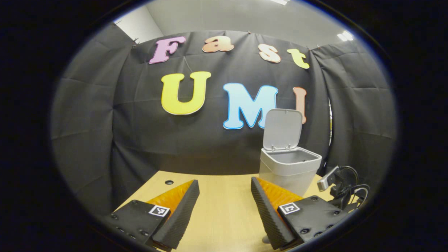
From where the picture was taken, the surface at (207, 73) is about 73 centimeters away.
The camera's distance to the surface at (163, 160) comes out to 72 centimeters.
The segment joining the surface at (163, 160) and the surface at (207, 73) has a length of 77 centimeters.
From the viewpoint of this photo, the surface at (261, 83) is 76 centimeters away.
The vector from the surface at (240, 73) to the surface at (188, 163) has a length of 81 centimeters.
In the real scene, the surface at (261, 83) and the surface at (191, 154) are separated by 74 centimeters, point to point.
